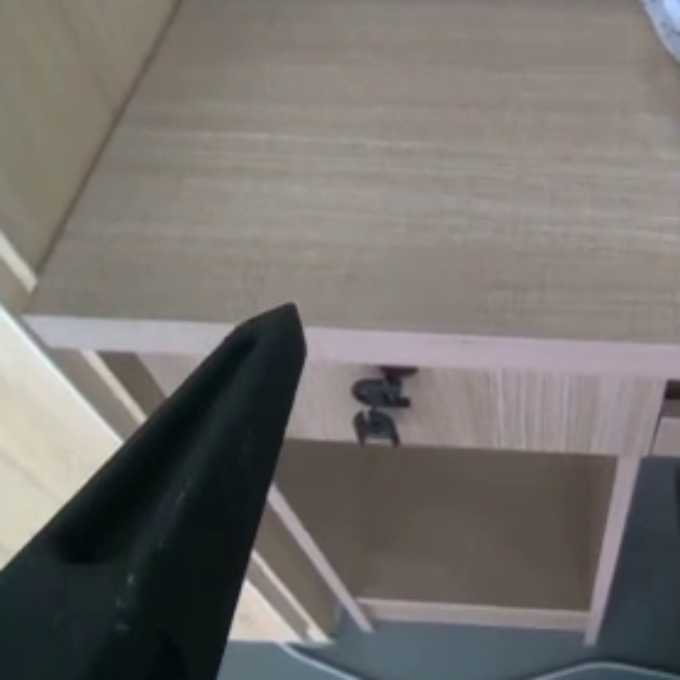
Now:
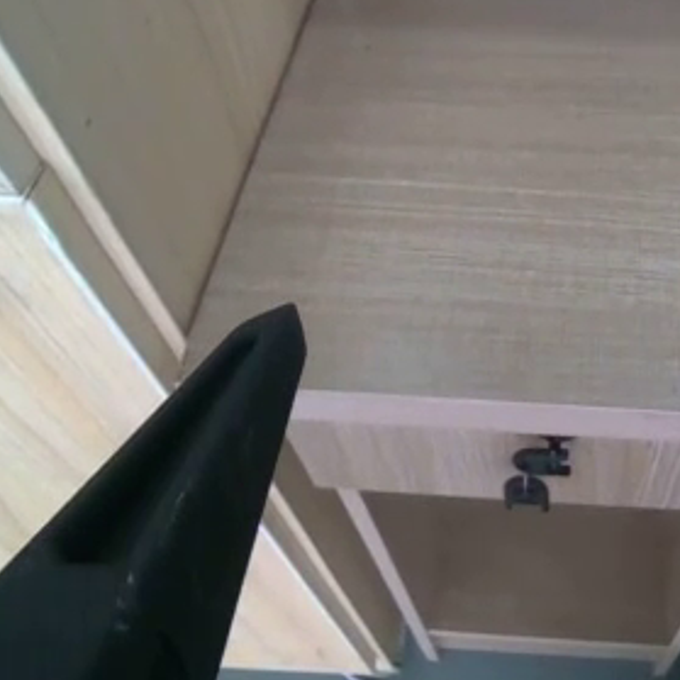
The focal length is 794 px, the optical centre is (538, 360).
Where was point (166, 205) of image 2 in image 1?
[10, 148]
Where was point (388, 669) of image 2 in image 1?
[323, 639]
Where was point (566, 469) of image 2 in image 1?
[406, 401]
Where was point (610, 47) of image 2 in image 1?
[473, 12]
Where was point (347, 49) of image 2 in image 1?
[221, 16]
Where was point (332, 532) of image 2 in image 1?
hidden
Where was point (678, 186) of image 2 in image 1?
[521, 137]
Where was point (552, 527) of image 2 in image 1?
[481, 498]
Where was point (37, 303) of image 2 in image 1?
out of view
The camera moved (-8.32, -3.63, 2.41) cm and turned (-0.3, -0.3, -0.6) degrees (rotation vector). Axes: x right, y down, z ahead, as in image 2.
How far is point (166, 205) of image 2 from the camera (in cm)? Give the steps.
Same point in image 1: (10, 148)
Lens distortion: too large to triangulate
Estimated depth: about 34.4 cm
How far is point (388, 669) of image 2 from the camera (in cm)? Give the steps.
Same point in image 1: (323, 639)
Lens distortion: small
Corrected for the turn = (323, 639) rotated by (0.3, 0.3, 0.6) degrees = (325, 632)
Shift in x = 325 - 388 = -63 px
Pixels from centre = 325 - 538 = -213 px
Depth = (focal length * move right - pixels from centre * move ahead) / shift = (794 * (-8.32) - (-213) * 2.41) / (-63) = (-6606.08 - (-513.33)) / (-63) = -6092.75 / (-63) = 96.7 cm
